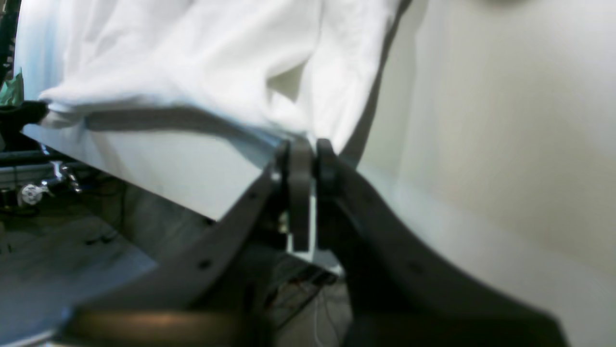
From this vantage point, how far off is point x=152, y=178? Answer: Approximately 366 millimetres.
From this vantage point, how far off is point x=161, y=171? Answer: Approximately 347 millimetres.
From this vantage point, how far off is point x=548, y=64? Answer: Approximately 124 millimetres.
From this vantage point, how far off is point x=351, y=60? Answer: Approximately 170 millimetres.
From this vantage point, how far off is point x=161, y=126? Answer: Approximately 333 millimetres.
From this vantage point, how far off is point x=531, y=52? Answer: Approximately 127 millimetres.
